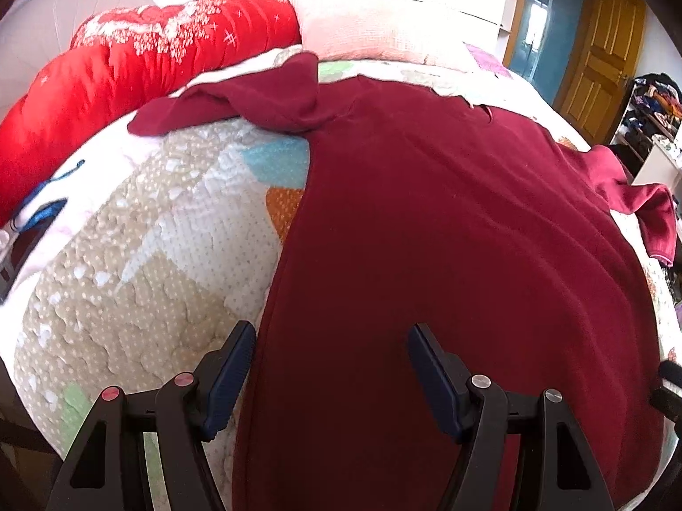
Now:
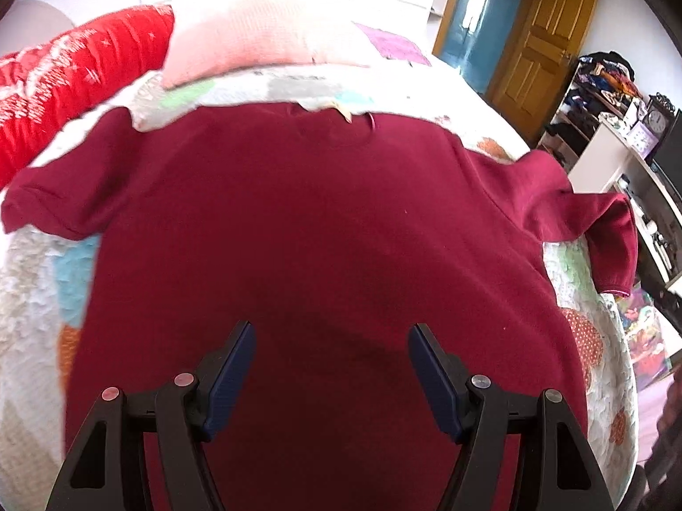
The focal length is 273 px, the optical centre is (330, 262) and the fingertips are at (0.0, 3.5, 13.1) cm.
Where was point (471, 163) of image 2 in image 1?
[559, 149]
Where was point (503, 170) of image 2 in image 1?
[579, 154]
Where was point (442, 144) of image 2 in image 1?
[538, 135]
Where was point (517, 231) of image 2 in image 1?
[592, 192]
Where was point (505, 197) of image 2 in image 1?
[582, 171]
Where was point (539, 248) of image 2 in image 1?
[608, 208]
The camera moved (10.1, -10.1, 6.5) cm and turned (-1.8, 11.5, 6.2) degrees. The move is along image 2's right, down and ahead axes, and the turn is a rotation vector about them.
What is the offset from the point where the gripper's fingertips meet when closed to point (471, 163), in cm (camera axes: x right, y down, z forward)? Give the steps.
In image 1: (559, 149)
Lens distortion: too large to triangulate
Depth ~ 26.0 cm
Right of the camera ~ 15.7 cm
Down from the camera ~ -11.0 cm
From the fingertips = (right, down, depth) - fingertips = (15.7, -11.0, 26.0) - (0.0, 3.5, 13.1) = (15.7, -14.5, 12.9) cm
Between the fingers? no
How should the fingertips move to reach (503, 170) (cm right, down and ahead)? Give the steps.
In image 1: (579, 154)
Lens distortion: too large to triangulate
Depth ~ 24.6 cm
Right of the camera ~ 19.2 cm
Down from the camera ~ -10.2 cm
From the fingertips = (right, down, depth) - fingertips = (19.2, -10.2, 24.6) - (0.0, 3.5, 13.1) = (19.2, -13.7, 11.5) cm
Between the fingers? no
